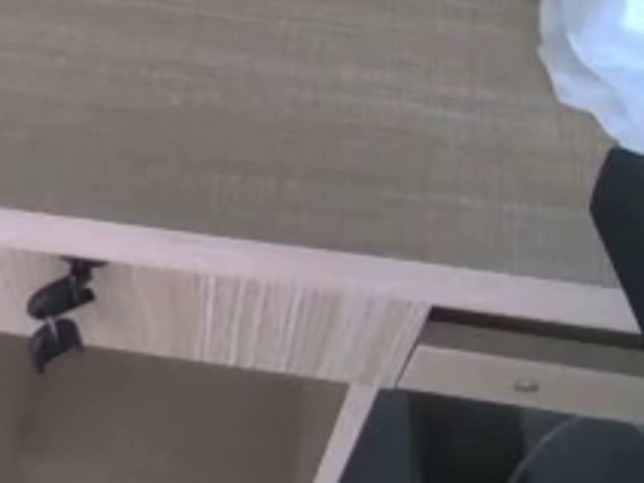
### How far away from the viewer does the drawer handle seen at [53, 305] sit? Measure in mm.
It's 403mm away.

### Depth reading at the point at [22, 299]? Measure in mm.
It's about 436mm away.

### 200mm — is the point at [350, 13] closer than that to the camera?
Nope

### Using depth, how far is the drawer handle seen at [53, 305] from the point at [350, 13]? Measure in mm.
About 175mm apart.

